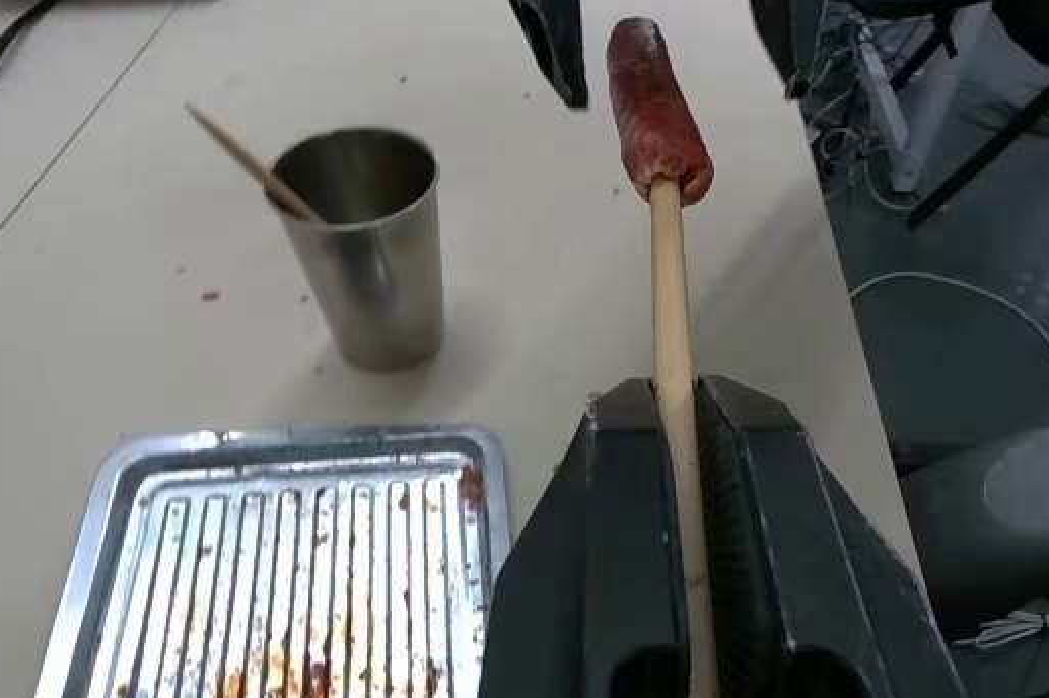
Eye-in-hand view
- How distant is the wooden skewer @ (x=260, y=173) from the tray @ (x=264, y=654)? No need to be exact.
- 16 centimeters.
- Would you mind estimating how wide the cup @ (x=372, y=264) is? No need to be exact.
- 5 centimeters.
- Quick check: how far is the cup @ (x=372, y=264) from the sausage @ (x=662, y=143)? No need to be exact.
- 18 centimeters.
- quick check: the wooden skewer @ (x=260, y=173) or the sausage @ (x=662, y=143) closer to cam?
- The sausage.
